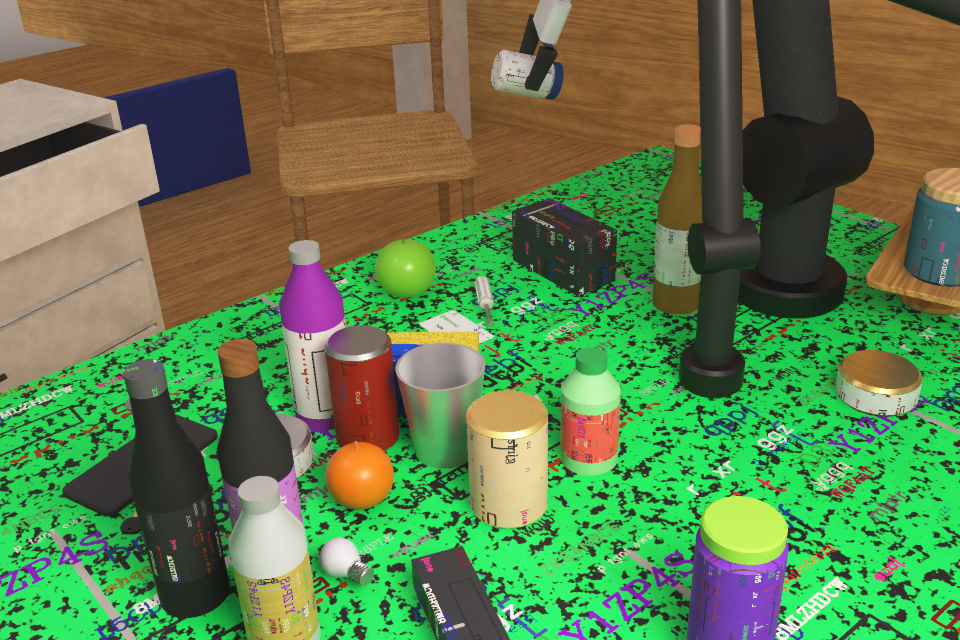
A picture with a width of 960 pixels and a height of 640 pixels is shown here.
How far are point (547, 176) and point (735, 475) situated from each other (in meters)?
2.501

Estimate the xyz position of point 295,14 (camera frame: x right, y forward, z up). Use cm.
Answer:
(-43.6, 245.5, 72.2)

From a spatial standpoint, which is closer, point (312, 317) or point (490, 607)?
point (490, 607)

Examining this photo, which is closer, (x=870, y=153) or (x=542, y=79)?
(x=870, y=153)

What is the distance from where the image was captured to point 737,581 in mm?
732

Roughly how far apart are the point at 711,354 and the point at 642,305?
0.209 meters

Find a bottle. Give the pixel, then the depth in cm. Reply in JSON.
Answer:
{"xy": [310, 333], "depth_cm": 104.6}

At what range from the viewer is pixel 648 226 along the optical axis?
1.517 metres

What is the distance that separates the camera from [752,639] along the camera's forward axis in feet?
2.492

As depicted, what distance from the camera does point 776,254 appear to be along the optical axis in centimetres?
127.1

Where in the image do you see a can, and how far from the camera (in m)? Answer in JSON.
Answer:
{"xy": [508, 458], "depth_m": 0.917}

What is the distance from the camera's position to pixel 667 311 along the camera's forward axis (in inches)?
51.02

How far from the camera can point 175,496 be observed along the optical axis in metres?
0.817

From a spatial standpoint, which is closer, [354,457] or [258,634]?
[258,634]

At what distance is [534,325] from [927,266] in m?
0.457

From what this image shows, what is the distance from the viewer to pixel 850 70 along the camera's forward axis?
3075mm

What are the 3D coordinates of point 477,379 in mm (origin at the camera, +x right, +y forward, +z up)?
(-2, 997, -57)

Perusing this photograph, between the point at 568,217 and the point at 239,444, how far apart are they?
0.668 meters

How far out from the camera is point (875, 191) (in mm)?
3192
